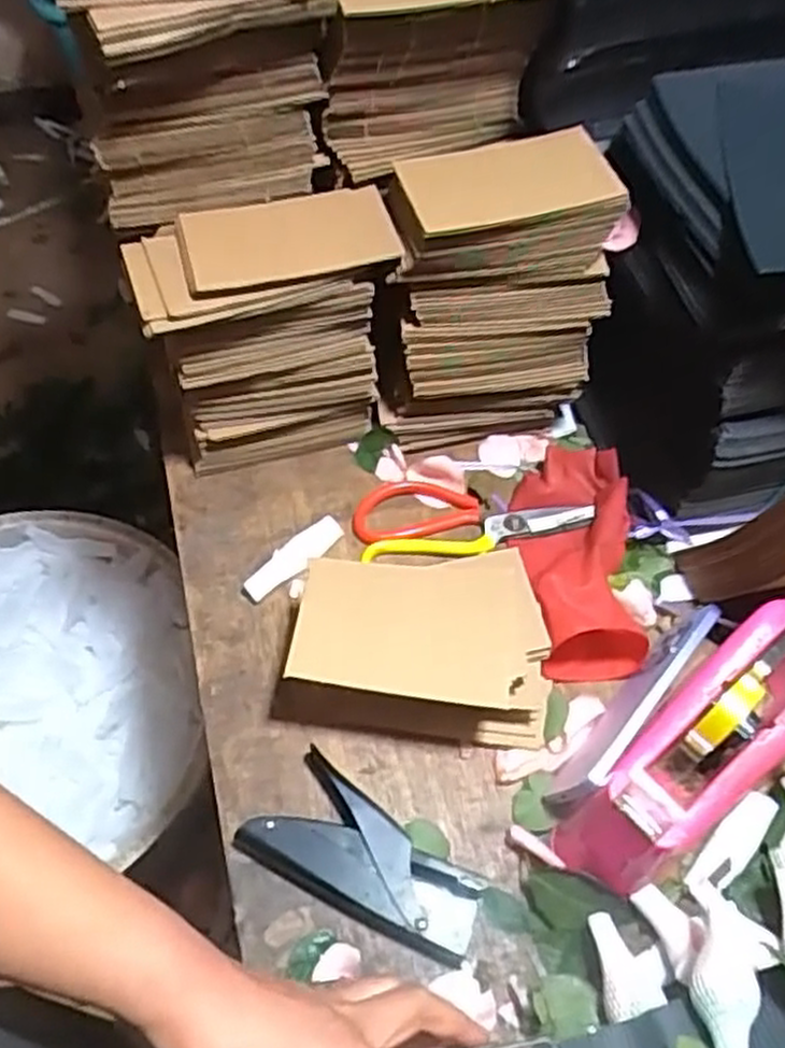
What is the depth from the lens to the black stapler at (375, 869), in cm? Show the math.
Opposite edges: (268, 816), (459, 968)
True span parallel to the image plane ≈ 15.1 cm
Span in pixels = √((459 − 268)² + (968 − 816)²) = 244 px
Focal length ≈ 830 px
Depth = focal length × true span / span in pixels = 830 × 15.1 / 244 = 51.4 cm
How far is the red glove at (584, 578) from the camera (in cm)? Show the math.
Opposite edges: (555, 444), (588, 682)
True span parallel to the image plane ≈ 18.3 cm
Span in pixels = √((588 − 555)² + (682 − 444)²) = 240 px
Depth = focal length × true span / span in pixels = 830 × 18.3 / 240 = 63.3 cm
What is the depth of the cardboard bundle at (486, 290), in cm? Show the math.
Opposite edges: (502, 141), (500, 433)
True span parallel to the image plane ≈ 22.5 cm
Span in pixels = √((502 − 500)² + (433 − 141)²) = 292 px
Depth = focal length × true span / span in pixels = 830 × 22.5 / 292 = 64.0 cm
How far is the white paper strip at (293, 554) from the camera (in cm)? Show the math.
Opposite edges: (245, 595), (338, 523)
True span parallel to the image plane ≈ 9.0 cm
Span in pixels = √((338 − 245)² + (595 − 523)²) = 118 px
Depth = focal length × true span / span in pixels = 830 × 9.0 / 118 = 63.3 cm
